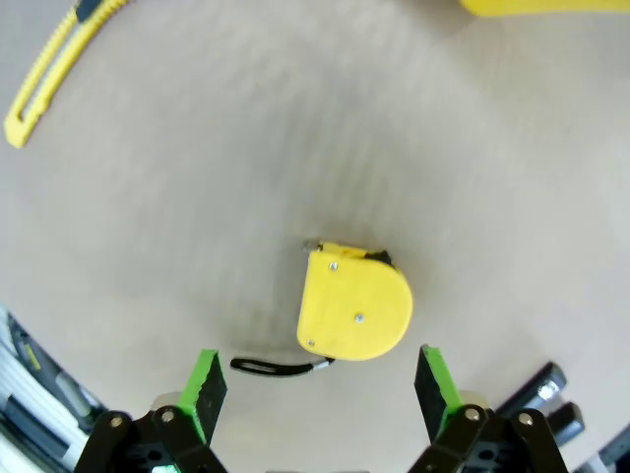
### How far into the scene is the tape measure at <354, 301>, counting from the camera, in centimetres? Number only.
17.5

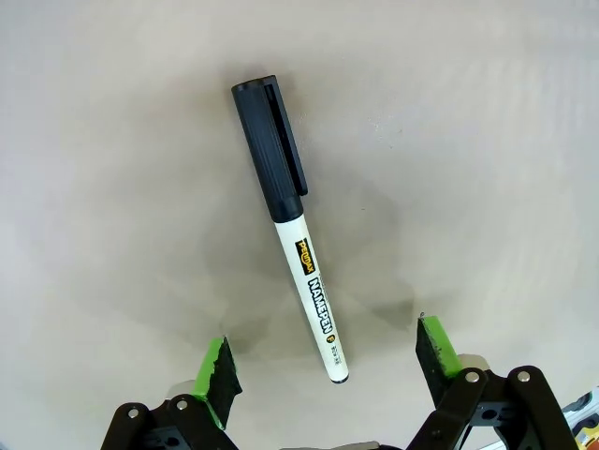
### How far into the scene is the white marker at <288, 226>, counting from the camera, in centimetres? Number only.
12.3

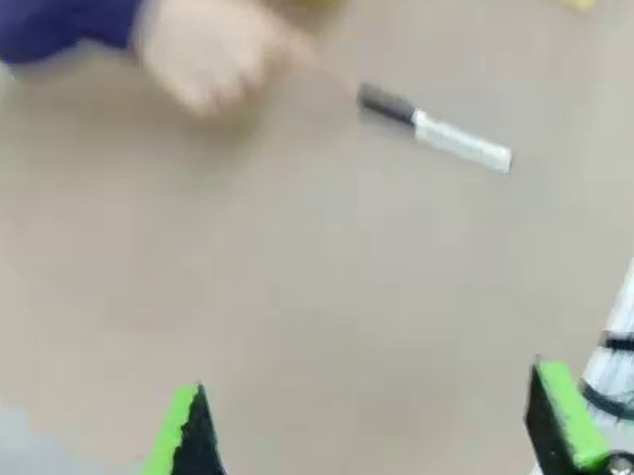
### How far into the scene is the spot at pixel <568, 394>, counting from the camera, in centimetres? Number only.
11.8

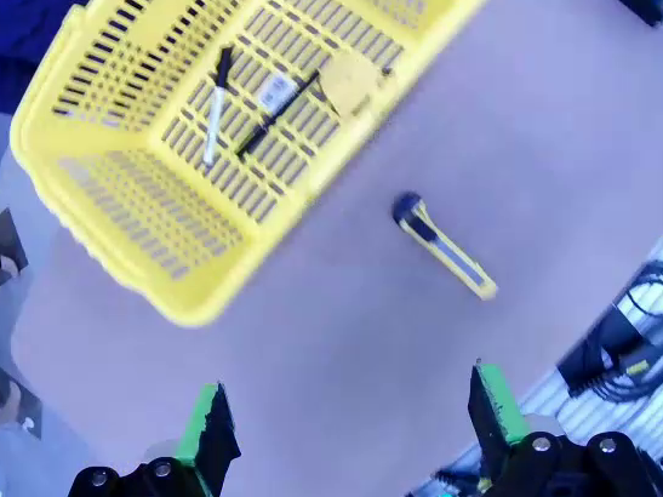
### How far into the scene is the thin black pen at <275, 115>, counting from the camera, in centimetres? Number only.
45.1

